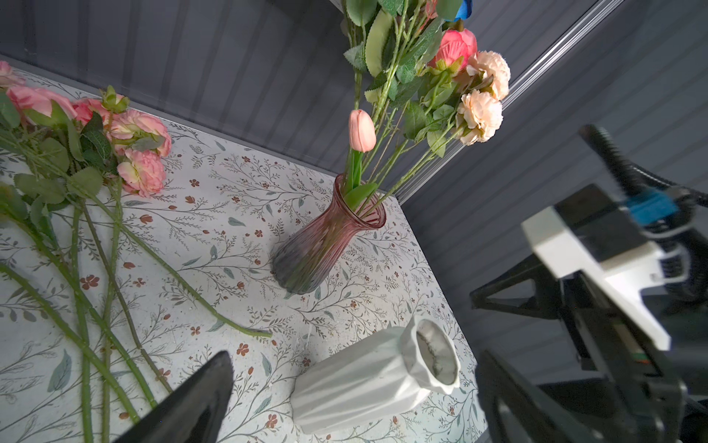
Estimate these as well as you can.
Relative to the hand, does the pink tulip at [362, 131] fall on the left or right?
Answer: right
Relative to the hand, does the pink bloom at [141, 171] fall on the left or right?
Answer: left
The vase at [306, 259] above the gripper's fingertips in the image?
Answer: yes
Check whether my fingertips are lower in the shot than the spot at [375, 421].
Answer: no
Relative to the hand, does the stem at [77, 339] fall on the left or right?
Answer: left
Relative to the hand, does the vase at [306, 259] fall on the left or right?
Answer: left
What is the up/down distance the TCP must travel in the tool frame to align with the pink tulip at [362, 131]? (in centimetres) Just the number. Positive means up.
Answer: 4.5
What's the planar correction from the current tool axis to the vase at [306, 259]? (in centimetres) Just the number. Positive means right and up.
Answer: (-7.4, -14.4)
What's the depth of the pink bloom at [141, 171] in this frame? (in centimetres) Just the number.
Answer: 36.6
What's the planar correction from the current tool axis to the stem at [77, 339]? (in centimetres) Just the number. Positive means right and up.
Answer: (-28.1, -12.5)
